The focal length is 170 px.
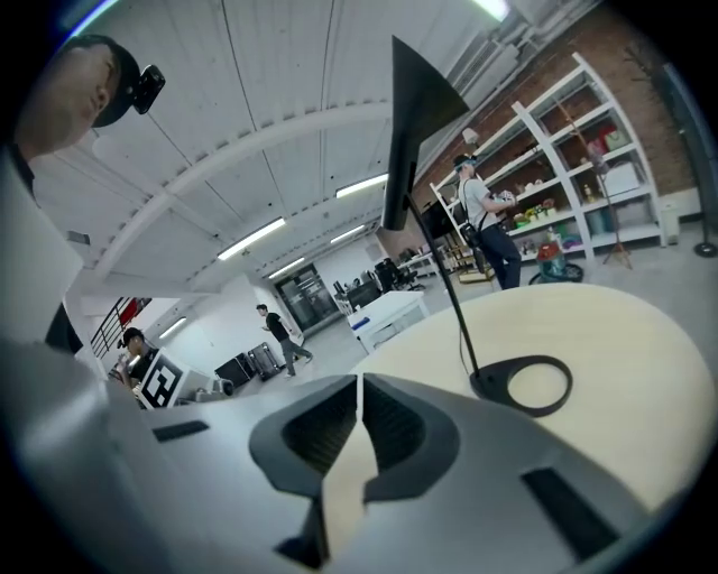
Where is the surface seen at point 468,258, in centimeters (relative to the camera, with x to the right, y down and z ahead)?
(197.0, -61.7, 286.5)

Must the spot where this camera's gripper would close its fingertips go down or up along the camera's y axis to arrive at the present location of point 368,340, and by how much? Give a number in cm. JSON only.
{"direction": "down", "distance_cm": 29.4}

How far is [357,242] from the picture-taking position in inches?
202.03

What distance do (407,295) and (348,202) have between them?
3.323m

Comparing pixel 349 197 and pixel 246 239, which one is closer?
pixel 246 239

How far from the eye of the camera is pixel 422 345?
0.614m

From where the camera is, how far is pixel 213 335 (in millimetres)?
3578

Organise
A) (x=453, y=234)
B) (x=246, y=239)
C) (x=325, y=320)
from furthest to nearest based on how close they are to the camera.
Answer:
(x=325, y=320) → (x=453, y=234) → (x=246, y=239)

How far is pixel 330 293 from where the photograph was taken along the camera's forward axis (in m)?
4.959

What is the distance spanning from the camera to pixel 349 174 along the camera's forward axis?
2.766 m

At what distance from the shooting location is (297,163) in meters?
1.868

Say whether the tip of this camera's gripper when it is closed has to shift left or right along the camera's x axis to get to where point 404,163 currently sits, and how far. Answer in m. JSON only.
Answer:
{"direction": "right", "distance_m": 0.067}

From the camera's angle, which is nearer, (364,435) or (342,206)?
(364,435)

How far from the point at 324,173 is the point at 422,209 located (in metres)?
2.793

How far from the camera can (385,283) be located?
3183 millimetres

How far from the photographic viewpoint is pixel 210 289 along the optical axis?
11.027 feet

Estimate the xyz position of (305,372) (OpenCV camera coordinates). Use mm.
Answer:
(-1148, 1611, 3030)

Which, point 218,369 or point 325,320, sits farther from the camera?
point 325,320

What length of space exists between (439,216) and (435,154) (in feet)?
4.456

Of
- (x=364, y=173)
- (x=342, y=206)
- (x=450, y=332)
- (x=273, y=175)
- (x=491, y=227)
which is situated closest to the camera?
(x=450, y=332)

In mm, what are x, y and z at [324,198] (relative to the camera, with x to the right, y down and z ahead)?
(-812, -1904, 3182)

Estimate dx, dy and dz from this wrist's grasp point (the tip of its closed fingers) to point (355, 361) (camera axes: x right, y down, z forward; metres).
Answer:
(-0.130, 1.020, 2.340)

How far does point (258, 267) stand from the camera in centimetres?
438.1

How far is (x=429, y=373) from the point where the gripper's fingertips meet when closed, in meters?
0.441

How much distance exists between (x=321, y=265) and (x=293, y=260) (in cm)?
83.7

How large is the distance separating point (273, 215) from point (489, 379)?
3444 mm

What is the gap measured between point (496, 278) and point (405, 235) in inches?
125.08
